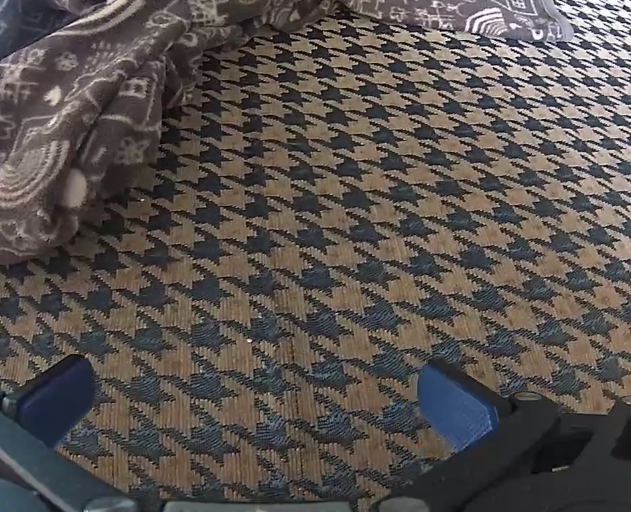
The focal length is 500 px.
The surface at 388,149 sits 0.264m from the camera.
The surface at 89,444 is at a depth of 0.167m.
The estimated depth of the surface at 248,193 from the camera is 0.245m.
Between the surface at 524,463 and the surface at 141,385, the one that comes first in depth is the surface at 524,463.
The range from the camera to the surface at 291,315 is 0.202m.
